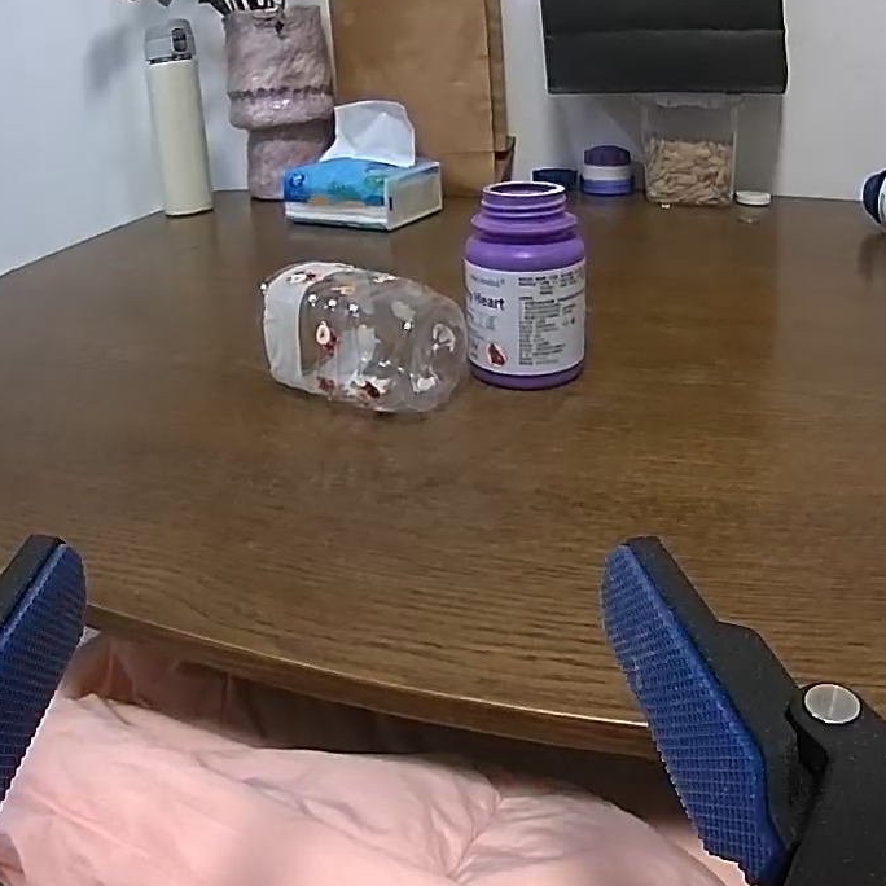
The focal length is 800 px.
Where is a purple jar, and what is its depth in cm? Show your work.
Location: (526, 284)
Endpoints: (523, 183), (528, 389)
Size in the image = sqrt((528 - 523)^2 + (389 - 183)^2) = 206 px
Physical size: about 10.3 cm
Distance = focal length * physical size / size in the image = 800 * 10.3 / 206 = 40.0 cm
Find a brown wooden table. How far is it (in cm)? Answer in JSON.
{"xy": [746, 485], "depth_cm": 29.0}
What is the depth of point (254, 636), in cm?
24.3
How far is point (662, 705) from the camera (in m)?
0.085
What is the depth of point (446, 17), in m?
0.854
